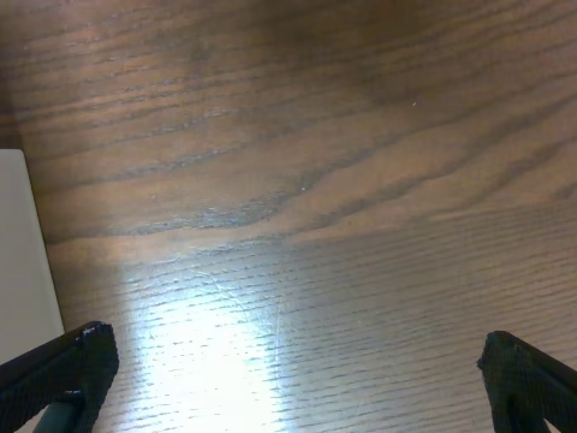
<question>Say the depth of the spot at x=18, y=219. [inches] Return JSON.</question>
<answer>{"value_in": 7.4}</answer>
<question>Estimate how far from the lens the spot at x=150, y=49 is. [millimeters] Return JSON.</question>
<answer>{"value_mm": 189}</answer>
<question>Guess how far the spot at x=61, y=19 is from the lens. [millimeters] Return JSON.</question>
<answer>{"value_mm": 186}</answer>
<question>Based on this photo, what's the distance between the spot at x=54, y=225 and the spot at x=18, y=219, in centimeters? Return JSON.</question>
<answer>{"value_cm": 1.7}</answer>
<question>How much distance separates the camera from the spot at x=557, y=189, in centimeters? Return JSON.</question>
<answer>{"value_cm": 20.2}</answer>
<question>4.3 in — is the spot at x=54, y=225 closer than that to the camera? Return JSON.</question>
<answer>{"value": false}</answer>
